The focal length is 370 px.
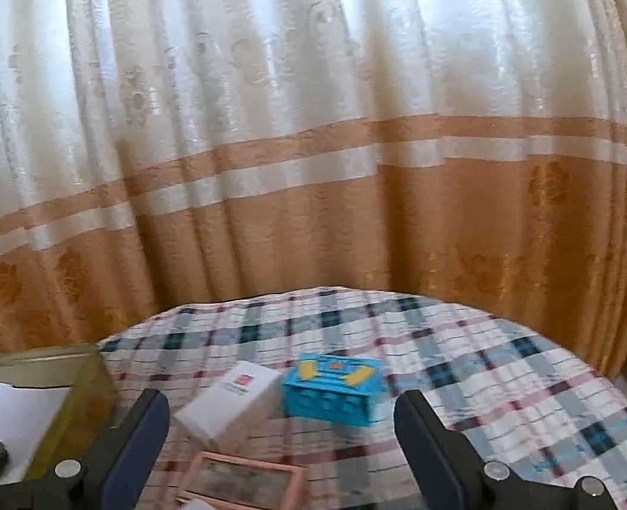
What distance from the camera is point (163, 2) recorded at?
355 mm

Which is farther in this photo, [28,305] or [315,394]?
[28,305]

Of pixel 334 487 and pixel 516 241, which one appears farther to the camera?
pixel 516 241

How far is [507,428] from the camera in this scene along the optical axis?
198 millimetres

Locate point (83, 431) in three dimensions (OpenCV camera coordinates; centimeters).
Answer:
(-16.5, 12.4, 20.4)

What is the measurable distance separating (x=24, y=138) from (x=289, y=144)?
1.230ft

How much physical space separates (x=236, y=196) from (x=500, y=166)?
381 millimetres

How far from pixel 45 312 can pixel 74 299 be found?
0.559 feet

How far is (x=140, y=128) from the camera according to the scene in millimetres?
417

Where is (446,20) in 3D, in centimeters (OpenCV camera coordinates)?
(20.4, -35.2, 43.9)

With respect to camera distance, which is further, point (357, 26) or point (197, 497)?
point (357, 26)

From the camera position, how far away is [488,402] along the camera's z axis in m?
0.225

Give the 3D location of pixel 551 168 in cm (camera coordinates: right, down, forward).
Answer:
(41.6, -16.1, 53.1)

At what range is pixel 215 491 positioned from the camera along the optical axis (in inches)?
6.77

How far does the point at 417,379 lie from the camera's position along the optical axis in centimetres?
26.6

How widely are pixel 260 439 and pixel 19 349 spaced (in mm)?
570

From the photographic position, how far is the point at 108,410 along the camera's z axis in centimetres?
25.2

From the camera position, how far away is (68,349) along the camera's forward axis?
273mm

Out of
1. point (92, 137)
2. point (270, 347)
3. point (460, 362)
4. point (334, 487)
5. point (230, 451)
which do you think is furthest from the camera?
point (92, 137)

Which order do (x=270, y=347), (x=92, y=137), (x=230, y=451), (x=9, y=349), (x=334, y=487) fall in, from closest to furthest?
1. (x=334, y=487)
2. (x=230, y=451)
3. (x=270, y=347)
4. (x=92, y=137)
5. (x=9, y=349)

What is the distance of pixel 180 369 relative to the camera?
1.051 ft

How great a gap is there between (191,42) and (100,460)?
445 mm

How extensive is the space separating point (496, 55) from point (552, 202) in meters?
0.273
